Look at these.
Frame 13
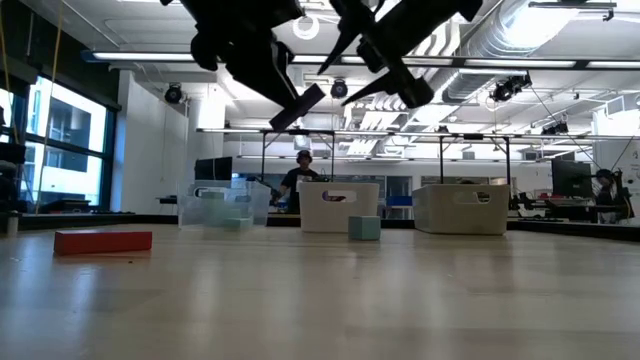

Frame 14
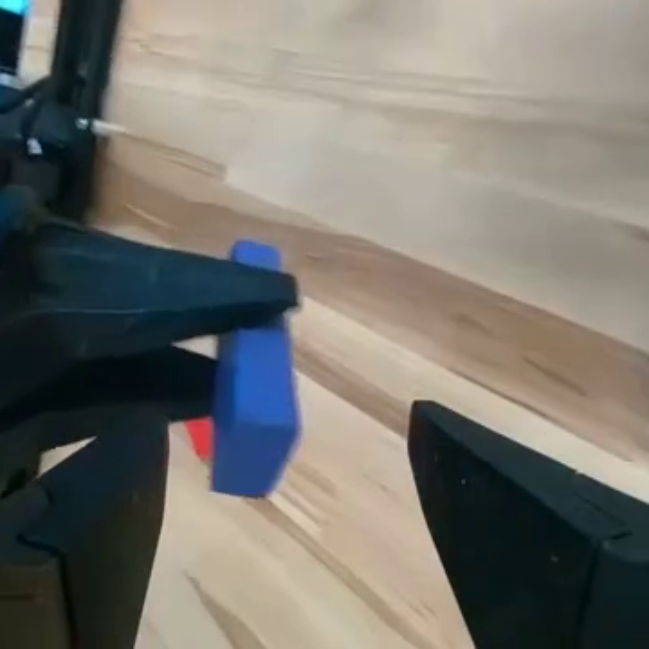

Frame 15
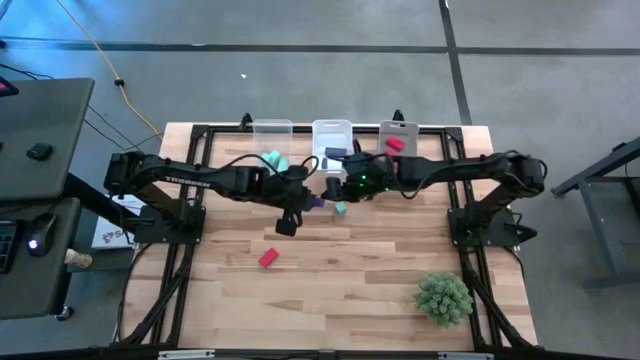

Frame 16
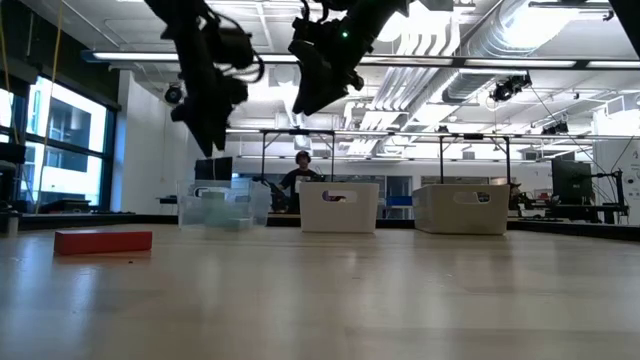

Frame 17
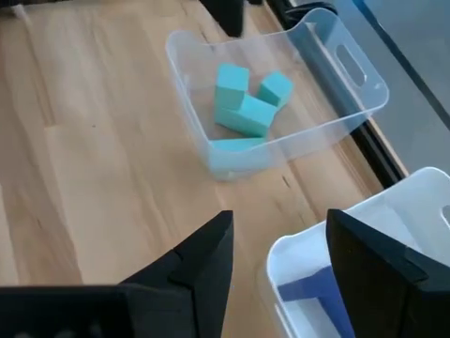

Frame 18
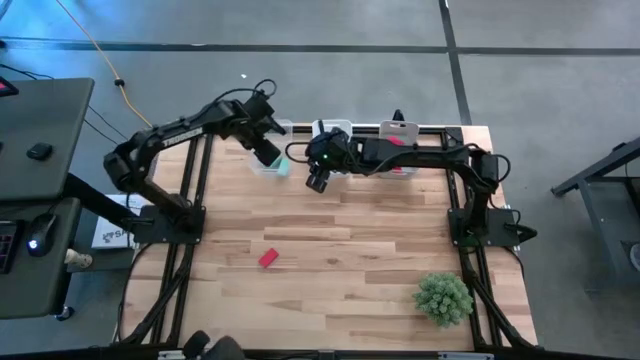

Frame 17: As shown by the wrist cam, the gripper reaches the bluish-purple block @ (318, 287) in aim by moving down.
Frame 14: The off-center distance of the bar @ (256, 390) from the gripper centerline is 7 millimeters left.
